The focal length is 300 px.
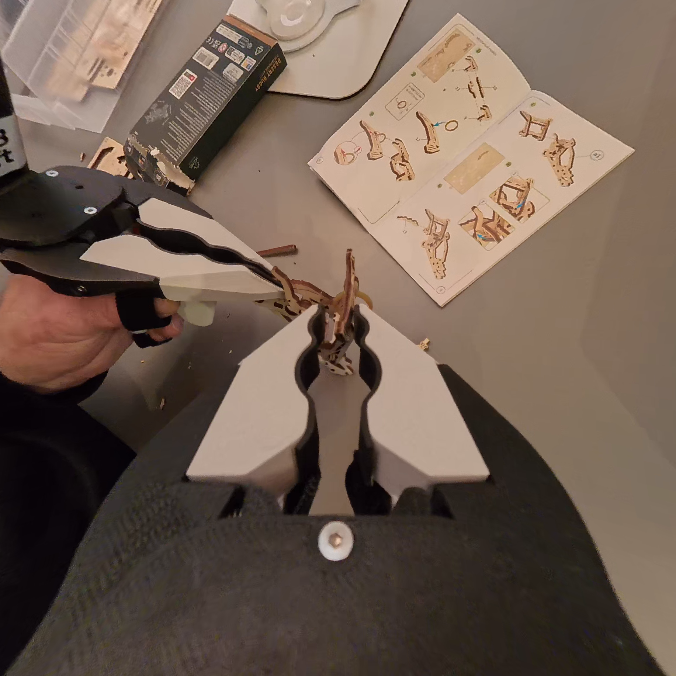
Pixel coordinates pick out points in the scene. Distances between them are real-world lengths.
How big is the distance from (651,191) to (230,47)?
0.393m

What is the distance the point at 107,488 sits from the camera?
228 mm

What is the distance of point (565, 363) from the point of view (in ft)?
0.628

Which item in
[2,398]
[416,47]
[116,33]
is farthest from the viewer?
[116,33]

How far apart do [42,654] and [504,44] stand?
1.292ft

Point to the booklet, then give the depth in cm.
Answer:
(472, 154), 23.2 cm

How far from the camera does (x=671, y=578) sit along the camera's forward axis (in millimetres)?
159

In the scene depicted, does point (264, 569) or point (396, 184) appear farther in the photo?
point (396, 184)

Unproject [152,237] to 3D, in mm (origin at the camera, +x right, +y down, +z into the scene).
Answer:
(-110, -60, 177)

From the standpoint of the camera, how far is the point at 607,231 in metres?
0.197

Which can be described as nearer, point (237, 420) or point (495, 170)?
point (237, 420)

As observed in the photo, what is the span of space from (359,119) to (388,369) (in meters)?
0.249

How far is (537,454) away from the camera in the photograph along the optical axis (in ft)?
0.223

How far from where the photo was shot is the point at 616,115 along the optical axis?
0.208m

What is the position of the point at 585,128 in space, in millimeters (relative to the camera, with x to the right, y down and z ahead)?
(177, -150, 211)

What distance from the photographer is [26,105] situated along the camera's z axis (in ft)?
1.230

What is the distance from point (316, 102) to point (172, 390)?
0.317m

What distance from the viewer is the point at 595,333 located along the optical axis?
18.9 centimetres
